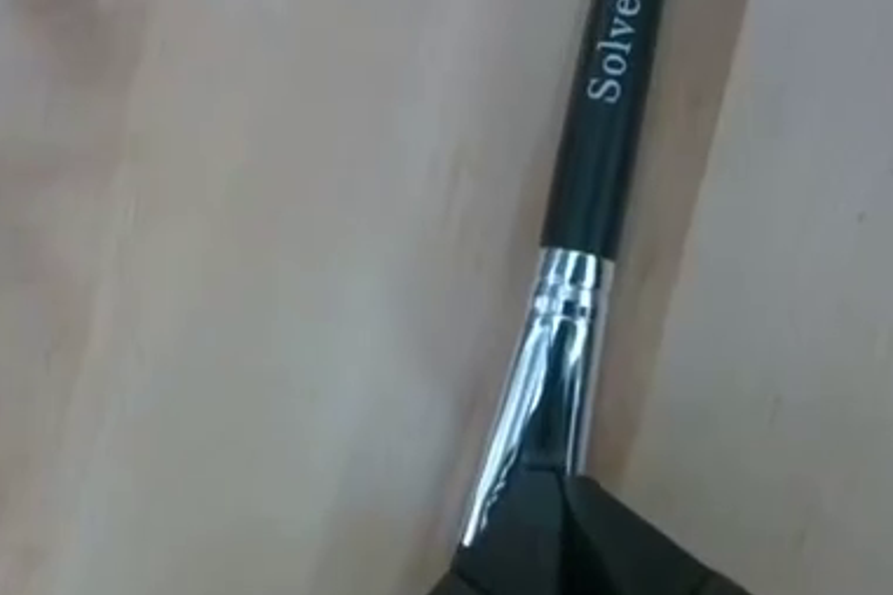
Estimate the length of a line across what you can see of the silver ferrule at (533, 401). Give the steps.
Actual size ≈ 1.3 cm
Edge pixels: (503, 392), (588, 417)
Size in pixels = sqrt((588 - 503)^2 + (417 - 392)^2) = 89 px
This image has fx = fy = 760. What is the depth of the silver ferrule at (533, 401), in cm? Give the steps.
Depth = focal length * actual size / size in pixels = 760 * 1.3 / 89 = 11.1 cm
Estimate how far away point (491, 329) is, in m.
0.120
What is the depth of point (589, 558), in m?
0.084
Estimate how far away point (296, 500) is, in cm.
12.2
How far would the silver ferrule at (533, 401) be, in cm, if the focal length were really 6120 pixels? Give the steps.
Depth = focal length * actual size / size in pixels = 6120 * 1.3 / 89 = 89.4 cm
